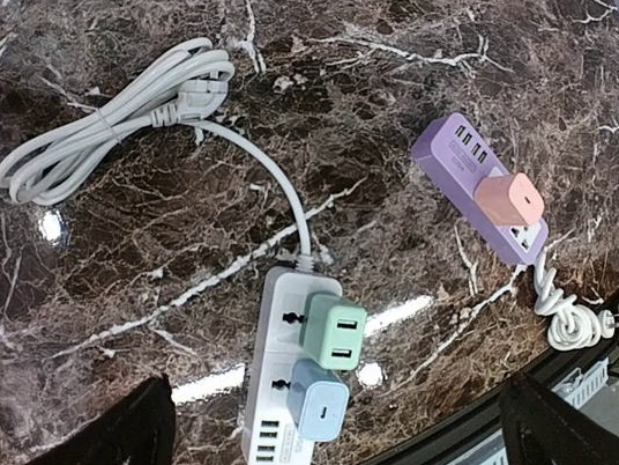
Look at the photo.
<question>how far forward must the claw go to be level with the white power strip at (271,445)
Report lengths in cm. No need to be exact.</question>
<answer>9cm</answer>
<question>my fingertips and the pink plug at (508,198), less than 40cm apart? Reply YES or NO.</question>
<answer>YES</answer>
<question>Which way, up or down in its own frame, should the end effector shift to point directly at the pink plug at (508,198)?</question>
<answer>down</answer>
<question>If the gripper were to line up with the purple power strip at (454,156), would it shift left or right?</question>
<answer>right</answer>
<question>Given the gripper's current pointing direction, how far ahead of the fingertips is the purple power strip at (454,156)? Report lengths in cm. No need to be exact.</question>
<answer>24cm</answer>
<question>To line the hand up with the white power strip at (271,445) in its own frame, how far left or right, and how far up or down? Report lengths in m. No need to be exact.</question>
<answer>left by 0.05m, down by 0.18m</answer>
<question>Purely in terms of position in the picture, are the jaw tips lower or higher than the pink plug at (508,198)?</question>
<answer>lower</answer>
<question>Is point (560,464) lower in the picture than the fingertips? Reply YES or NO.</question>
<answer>YES</answer>
